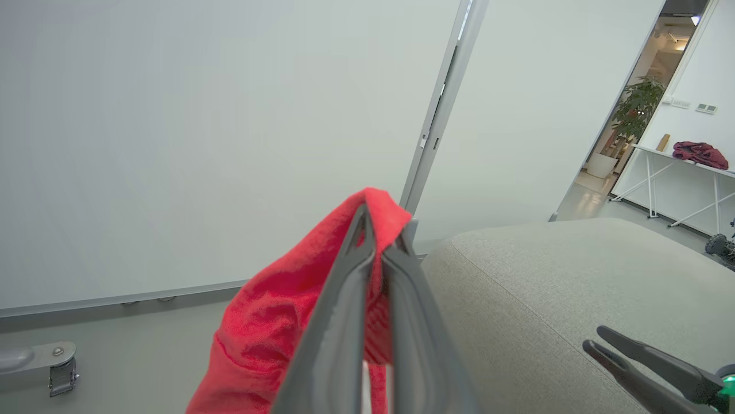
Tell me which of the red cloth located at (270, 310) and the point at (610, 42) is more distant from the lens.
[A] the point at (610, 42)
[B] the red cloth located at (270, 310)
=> [A]
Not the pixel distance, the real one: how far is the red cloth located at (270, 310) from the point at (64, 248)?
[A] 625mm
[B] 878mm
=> [A]
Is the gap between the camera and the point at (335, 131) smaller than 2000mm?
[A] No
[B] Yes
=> [B]
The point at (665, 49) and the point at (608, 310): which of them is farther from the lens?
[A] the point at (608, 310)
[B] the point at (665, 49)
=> [B]
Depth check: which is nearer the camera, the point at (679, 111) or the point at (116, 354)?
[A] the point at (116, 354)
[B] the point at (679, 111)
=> [A]
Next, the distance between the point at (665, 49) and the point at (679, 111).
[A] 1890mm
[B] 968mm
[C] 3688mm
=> [B]
